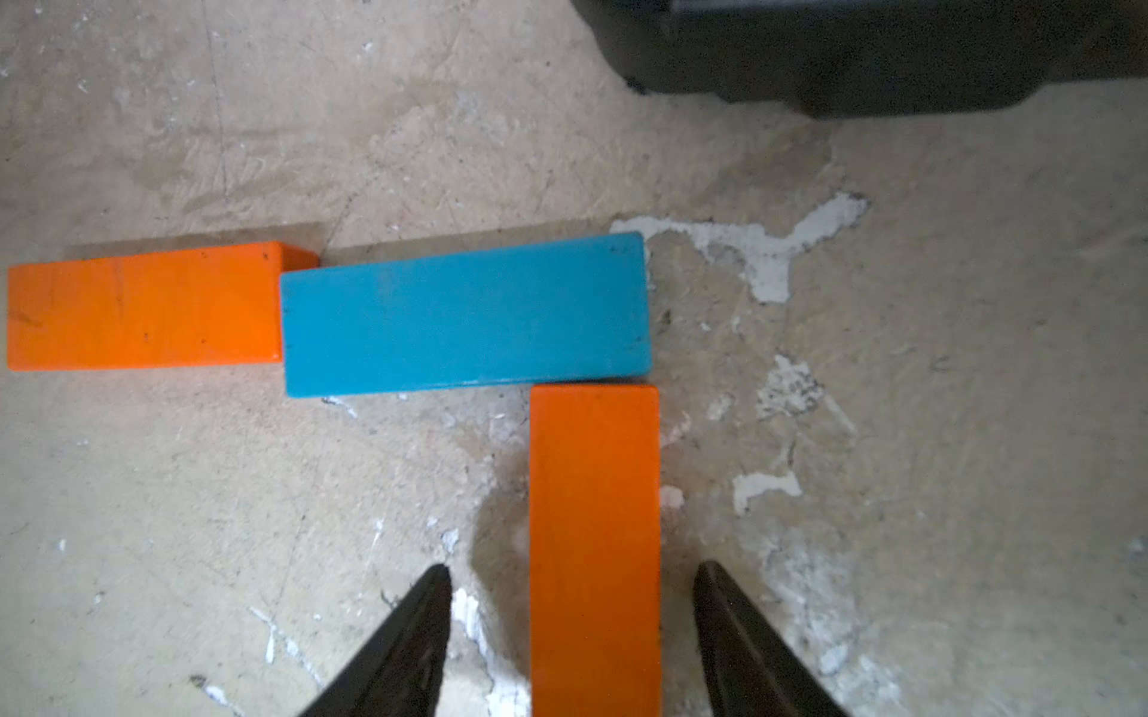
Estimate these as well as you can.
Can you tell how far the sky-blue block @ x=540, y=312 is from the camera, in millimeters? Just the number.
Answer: 90
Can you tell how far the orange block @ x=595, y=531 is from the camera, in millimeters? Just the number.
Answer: 88
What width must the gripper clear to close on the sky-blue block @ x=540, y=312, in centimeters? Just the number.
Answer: 2.8
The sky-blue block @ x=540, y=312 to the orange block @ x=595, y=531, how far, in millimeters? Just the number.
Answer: 46
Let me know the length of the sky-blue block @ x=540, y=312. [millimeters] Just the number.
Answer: 89
